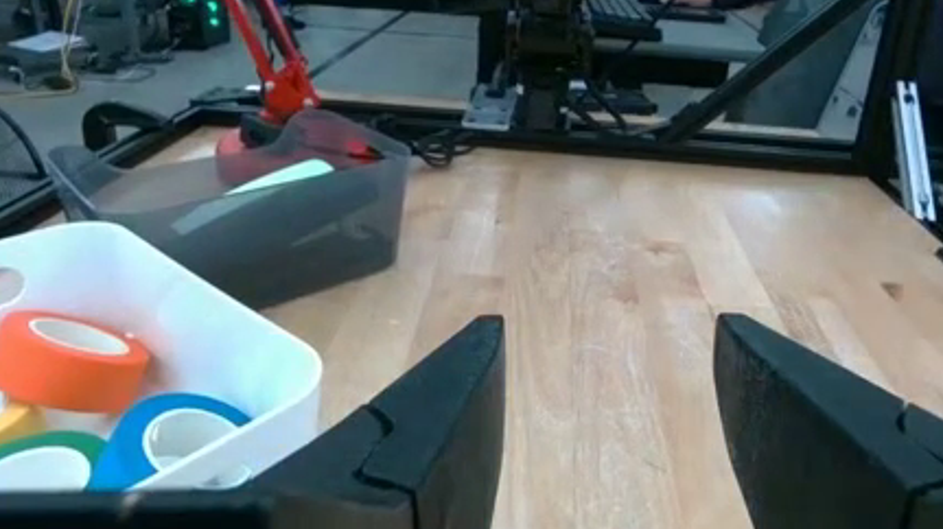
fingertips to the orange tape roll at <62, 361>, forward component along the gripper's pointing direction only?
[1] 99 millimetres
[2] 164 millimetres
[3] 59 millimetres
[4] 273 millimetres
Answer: 2
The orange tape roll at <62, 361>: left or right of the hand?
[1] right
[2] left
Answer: 2
